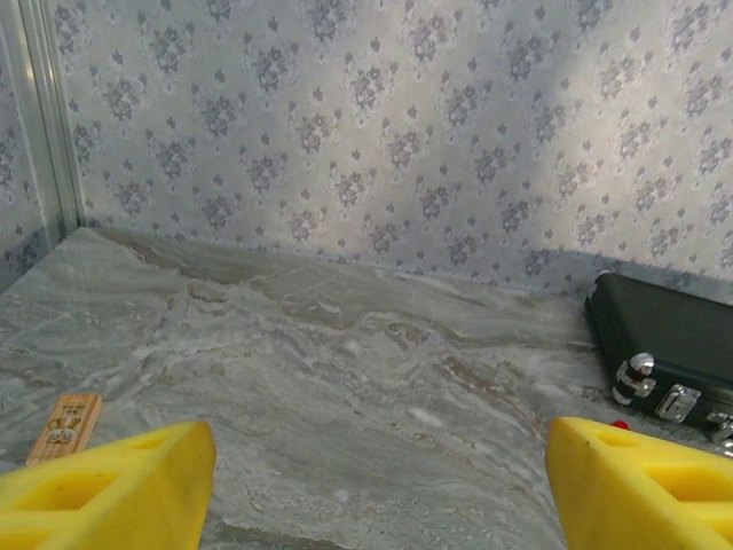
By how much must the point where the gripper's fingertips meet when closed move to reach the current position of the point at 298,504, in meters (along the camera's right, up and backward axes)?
(-0.056, -0.134, -0.236)

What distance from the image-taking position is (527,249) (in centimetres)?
65.6

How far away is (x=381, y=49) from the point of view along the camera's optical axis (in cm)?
51.8

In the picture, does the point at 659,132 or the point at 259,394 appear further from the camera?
the point at 659,132

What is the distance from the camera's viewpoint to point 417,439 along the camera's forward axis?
1.305 ft

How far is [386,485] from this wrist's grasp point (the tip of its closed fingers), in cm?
29.4

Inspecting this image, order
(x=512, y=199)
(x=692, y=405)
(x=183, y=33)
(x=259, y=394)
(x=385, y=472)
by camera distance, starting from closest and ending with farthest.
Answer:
(x=385, y=472)
(x=259, y=394)
(x=692, y=405)
(x=183, y=33)
(x=512, y=199)

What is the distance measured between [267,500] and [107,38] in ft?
1.715

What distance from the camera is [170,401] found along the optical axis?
38.4 centimetres

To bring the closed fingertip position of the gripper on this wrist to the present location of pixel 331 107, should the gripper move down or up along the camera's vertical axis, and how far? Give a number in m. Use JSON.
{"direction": "up", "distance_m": 0.242}

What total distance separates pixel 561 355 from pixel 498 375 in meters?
0.105

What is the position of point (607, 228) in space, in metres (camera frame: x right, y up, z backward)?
(0.338, 0.068, -0.640)

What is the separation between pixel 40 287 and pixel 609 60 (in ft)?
2.275

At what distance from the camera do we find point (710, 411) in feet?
1.458

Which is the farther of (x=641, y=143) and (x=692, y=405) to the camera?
(x=641, y=143)

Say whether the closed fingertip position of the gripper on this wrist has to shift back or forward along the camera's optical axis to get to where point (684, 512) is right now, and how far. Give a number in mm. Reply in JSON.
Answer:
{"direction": "back", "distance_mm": 35}

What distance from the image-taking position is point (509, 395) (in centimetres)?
46.6

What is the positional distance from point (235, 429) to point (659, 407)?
0.415m

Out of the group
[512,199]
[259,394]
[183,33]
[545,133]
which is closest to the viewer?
[259,394]

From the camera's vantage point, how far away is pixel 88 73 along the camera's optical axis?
52.6 centimetres

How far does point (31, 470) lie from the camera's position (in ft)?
0.233

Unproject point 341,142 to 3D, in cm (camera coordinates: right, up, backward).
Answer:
(-3.8, 16.9, -57.2)

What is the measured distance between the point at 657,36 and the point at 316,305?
50.8 centimetres

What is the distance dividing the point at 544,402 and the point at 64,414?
0.436m

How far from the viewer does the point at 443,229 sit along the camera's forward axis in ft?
2.090

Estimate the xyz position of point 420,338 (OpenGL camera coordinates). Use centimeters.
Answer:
(5.6, -7.2, -52.0)

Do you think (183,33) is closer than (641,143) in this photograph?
Yes
